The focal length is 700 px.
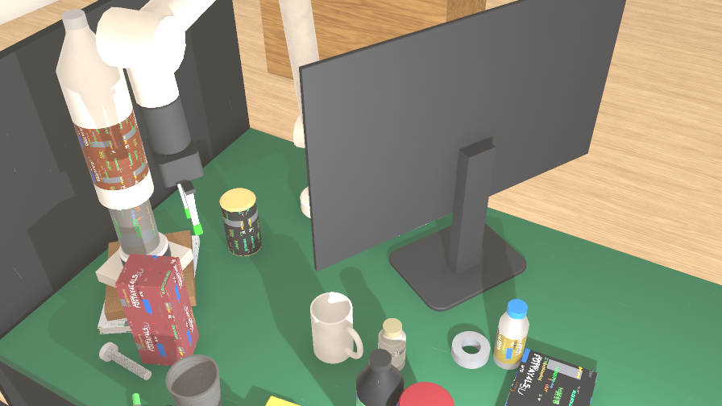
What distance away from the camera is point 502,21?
100.9 cm

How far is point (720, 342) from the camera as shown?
1.171m

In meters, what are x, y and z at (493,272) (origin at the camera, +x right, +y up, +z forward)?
(0.244, -0.128, 1.285)

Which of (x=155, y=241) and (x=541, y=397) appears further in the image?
(x=155, y=241)

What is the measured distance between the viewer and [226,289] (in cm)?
127.4

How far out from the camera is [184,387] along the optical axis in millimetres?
1047

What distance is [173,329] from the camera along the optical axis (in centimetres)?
108.2

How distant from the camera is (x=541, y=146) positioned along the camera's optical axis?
48.81 inches

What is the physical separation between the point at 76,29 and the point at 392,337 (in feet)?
2.082

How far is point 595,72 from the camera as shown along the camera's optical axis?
119.8cm

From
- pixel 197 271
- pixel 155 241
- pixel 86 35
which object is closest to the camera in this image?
pixel 86 35

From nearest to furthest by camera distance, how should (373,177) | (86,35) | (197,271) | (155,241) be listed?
(86,35) < (373,177) < (155,241) < (197,271)

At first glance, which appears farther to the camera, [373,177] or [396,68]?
[373,177]

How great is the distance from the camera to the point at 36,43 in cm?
108.4

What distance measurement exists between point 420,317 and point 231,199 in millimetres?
403

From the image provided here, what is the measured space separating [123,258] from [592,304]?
824 mm

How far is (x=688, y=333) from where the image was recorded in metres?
1.187

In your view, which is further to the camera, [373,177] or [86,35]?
[373,177]

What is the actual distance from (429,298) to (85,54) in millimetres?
684

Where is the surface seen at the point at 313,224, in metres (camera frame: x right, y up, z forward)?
(-0.070, -0.032, 1.041)

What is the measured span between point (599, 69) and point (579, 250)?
34.9cm

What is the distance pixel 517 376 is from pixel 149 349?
1.925 feet

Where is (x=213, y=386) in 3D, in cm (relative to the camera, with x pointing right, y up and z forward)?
(-20.8, -25.9, 98.6)
